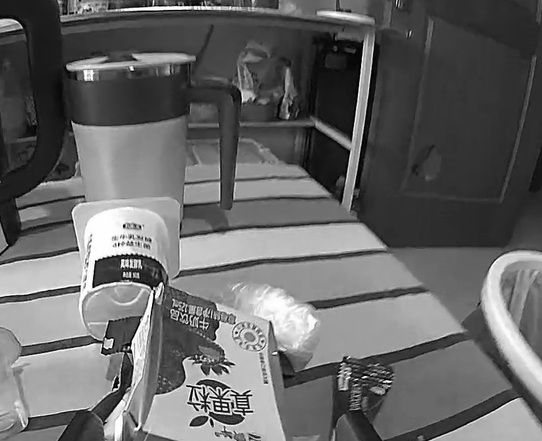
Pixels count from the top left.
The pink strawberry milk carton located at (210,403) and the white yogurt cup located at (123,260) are 10 cm apart.
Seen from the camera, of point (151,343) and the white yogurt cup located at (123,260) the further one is the white yogurt cup located at (123,260).
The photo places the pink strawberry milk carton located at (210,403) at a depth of 11 cm.
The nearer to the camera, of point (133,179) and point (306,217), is point (133,179).
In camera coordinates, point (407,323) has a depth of 24 cm.
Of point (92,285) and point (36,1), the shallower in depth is point (92,285).
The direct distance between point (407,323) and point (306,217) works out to 15 cm.
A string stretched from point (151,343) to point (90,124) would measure 17 cm.
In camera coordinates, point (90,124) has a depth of 24 cm.
